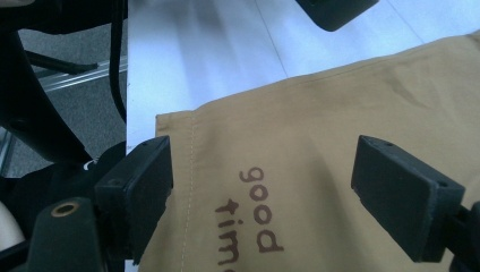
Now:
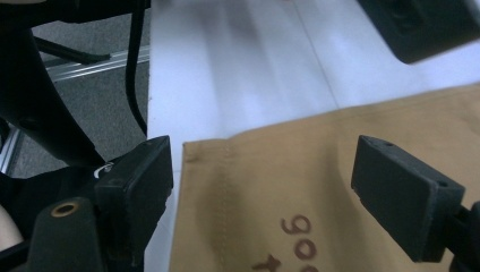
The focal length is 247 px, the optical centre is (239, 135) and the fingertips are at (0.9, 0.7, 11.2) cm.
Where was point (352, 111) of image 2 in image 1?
[296, 80]
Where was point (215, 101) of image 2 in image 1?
[185, 80]
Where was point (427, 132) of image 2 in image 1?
[357, 93]
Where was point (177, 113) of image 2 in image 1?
[152, 94]
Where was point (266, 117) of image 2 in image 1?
[227, 90]
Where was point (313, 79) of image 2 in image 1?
[267, 56]
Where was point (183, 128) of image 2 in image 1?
[157, 105]
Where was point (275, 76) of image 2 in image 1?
[236, 56]
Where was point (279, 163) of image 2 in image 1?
[237, 126]
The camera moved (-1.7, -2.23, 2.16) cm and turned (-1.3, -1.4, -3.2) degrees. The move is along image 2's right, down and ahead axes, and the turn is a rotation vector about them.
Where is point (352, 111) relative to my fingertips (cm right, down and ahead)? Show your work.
Same point in image 1: (296, 80)
Lens distortion: small
Without the rotation = (296, 80) rotated by (1.3, 1.4, 3.2) degrees = (306, 77)
Disparity in x = 306 − 352 = -46 px
Pixels from centre = 306 − 239 = 67 px
Depth = (focal length × move right − pixels from centre × move ahead) / disparity = (247 × (-1.7) − 67 × 2.16) / (-46) = (-419.9 − 144.72) / (-46) = -564.62 / (-46) = 12.3 cm
Right of the camera = (x − centre x) × depth / focal length = (352 − 239) × 12.3 / 247 = 5.6 cm
Down from the camera = (y − centre y) × depth / focal length = (111 − 135) × 12.3 / 247 = -1.2 cm
From the fingertips = (right, down, depth) − fingertips = (5.6, -1.2, 12.3) − (0.9, 0.7, 11.2) = (4.7, -1.9, 1.1) cm
Would closing now pinch that exact spot? no
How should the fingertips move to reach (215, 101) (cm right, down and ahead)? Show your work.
Same point in image 1: (185, 80)
Lens distortion: small
Without the rotation = (185, 80) rotated by (1.3, 1.4, 3.2) degrees = (194, 72)
Disparity in y = 72 − 101 = -29 px
Pixels from centre = 72 − 135 = -63 px
Depth = (focal length × move down − pixels from centre × move ahead) / disparity = (247 × (-2.23) − (-63) × 2.16) / (-29) = (-550.81 − (-136.08)) / (-29) = -414.73 / (-29) = 14.3 cm
Right of the camera = (x − centre x) × depth / focal length = (215 − 239) × 14.3 / 247 = -1.4 cm
Down from the camera = (y − centre y) × depth / focal length = (101 − 135) × 14.3 / 247 = -2.0 cm
From the fingertips = (right, down, depth) − fingertips = (-1.4, -2.0, 14.3) − (0.9, 0.7, 11.2) = (-2.3, -2.7, 3.1) cm
Would closing now pinch that exact spot? no
